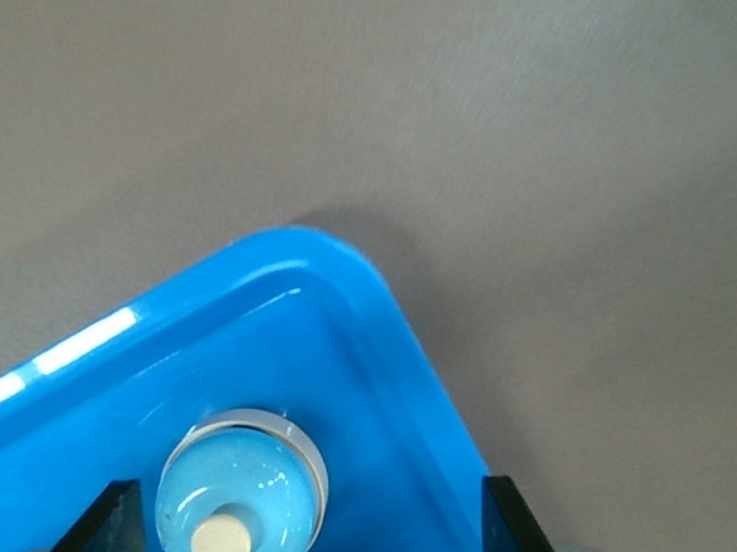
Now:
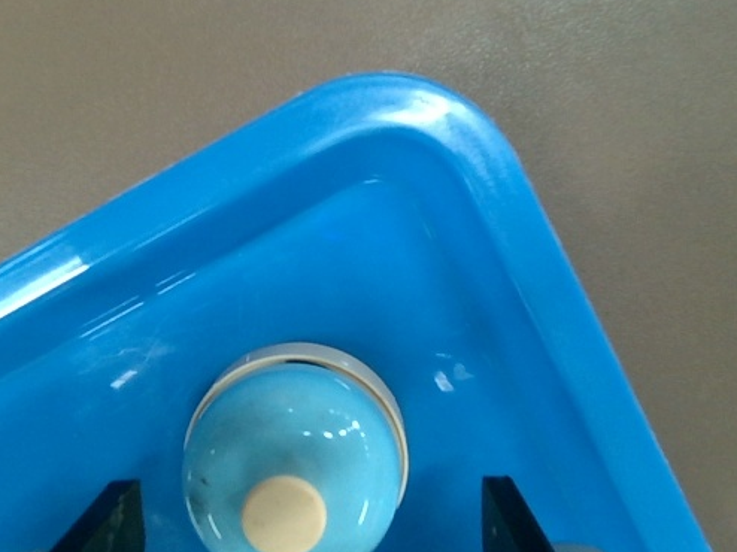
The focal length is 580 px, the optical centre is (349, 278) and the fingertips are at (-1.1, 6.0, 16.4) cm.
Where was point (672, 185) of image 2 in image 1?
[527, 288]
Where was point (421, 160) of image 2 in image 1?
[321, 284]
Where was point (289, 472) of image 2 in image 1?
[226, 511]
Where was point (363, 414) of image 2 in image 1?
[286, 466]
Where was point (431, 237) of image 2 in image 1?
[334, 334]
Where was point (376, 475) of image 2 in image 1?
[294, 510]
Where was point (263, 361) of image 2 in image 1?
[216, 425]
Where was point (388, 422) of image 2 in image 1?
[308, 471]
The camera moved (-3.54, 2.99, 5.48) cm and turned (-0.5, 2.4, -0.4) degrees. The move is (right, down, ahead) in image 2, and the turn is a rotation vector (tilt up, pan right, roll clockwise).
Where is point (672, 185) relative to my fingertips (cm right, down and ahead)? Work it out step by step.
Same point in image 1: (527, 288)
Lens distortion: small
With the camera's turn undone = (527, 288) rotated by (0.5, -2.4, 0.4) degrees = (501, 284)
Disparity in x = 501 - 672 = -171 px
Pixels from centre = 501 - 349 = 152 px
Depth = (focal length * move right - pixels from centre * move ahead) / disparity = (580 * (-3.54) - 152 * 5.48) / (-171) = (-2053.2 - 832.96) / (-171) = -2886.16 / (-171) = 16.9 cm
Right of the camera = (x - centre x) * depth / focal length = (672 - 349) * 16.9 / 580 = 9.4 cm
Down from the camera = (y - centre y) * depth / focal length = (185 - 278) * 16.9 / 580 = -2.7 cm
From the fingertips = (right, down, depth) - fingertips = (9.4, -2.7, 16.9) - (-1.1, 6.0, 16.4) = (10.5, -8.7, 0.5) cm
Between the fingers? no
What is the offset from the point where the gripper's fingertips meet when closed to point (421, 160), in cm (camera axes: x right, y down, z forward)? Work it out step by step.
Same point in image 1: (321, 284)
Lens distortion: small
With the camera's turn undone = (321, 284) rotated by (0.5, -2.4, 0.4) degrees = (297, 279)
Disparity in x = 297 - 421 = -124 px
Pixels from centre = 297 - 349 = -52 px
Depth = (focal length * move right - pixels from centre * move ahead) / disparity = (580 * (-3.54) - (-52) * 5.48) / (-124) = (-2053.2 - (-284.96)) / (-124) = -1768.24 / (-124) = 14.3 cm
Right of the camera = (x - centre x) * depth / focal length = (421 - 349) * 14.3 / 580 = 1.8 cm
Down from the camera = (y - centre y) * depth / focal length = (160 - 278) * 14.3 / 580 = -2.9 cm
From the fingertips = (right, down, depth) - fingertips = (1.8, -2.9, 14.3) - (-1.1, 6.0, 16.4) = (2.9, -8.9, -2.1) cm
Between the fingers? no
